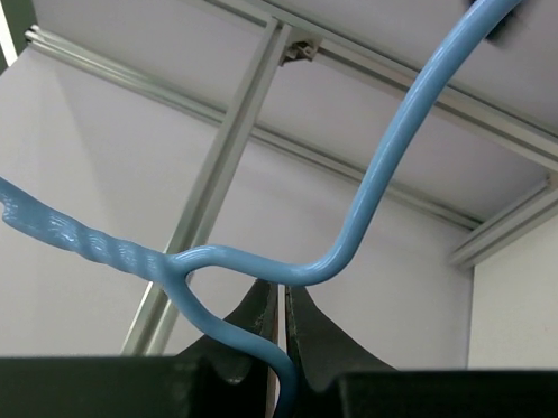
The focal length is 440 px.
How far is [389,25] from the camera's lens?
0.612 meters

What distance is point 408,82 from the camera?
57.4cm

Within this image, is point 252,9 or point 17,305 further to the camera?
point 17,305

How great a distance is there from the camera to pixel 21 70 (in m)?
0.802

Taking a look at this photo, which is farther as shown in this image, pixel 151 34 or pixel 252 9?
pixel 151 34

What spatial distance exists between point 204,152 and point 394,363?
50.7cm

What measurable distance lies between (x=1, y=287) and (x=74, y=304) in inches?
4.07

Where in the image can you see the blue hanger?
[362, 198]

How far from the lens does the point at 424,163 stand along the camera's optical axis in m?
0.811

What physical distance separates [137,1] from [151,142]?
0.761 ft

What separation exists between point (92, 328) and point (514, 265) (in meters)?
0.679

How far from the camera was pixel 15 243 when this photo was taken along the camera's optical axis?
2.152ft

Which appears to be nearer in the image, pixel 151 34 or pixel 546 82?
pixel 546 82

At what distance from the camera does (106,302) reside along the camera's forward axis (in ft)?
2.138

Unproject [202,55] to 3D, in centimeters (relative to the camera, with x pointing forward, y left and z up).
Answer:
(76.3, 13.1, 26.4)

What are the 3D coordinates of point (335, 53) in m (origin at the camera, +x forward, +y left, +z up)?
(0.570, -0.072, 0.199)

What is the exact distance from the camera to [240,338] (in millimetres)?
82

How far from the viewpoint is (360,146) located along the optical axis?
0.826m
